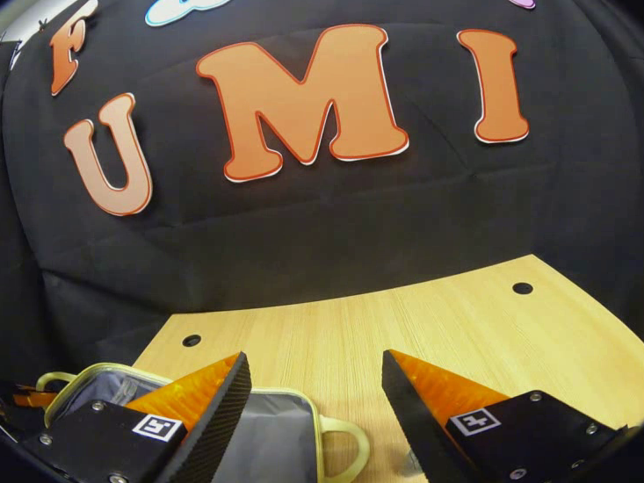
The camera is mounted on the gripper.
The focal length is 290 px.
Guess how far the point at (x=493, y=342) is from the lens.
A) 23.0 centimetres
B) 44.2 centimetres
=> B
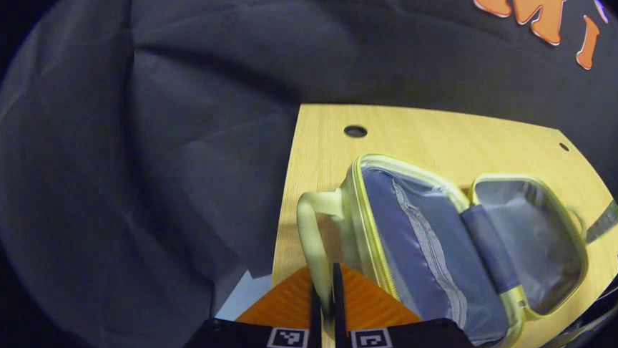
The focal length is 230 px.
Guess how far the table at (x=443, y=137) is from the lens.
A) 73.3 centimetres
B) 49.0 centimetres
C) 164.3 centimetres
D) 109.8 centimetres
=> B
